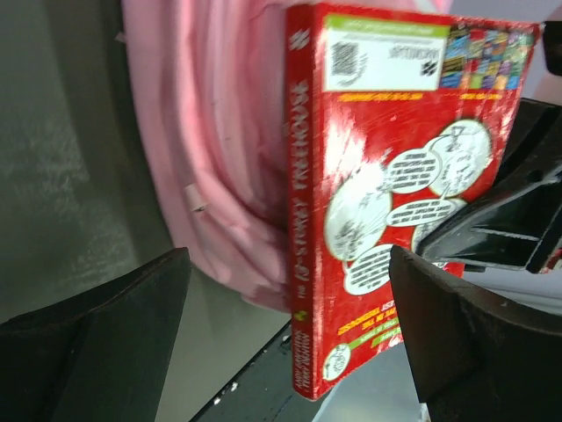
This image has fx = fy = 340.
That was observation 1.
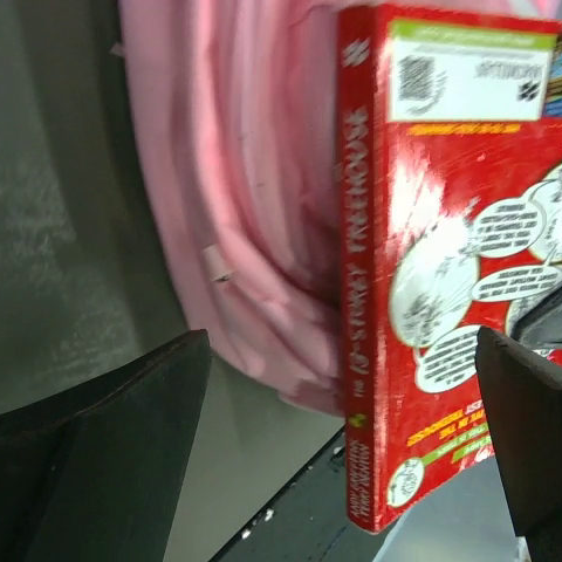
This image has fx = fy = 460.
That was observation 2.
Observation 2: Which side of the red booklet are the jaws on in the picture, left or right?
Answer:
left
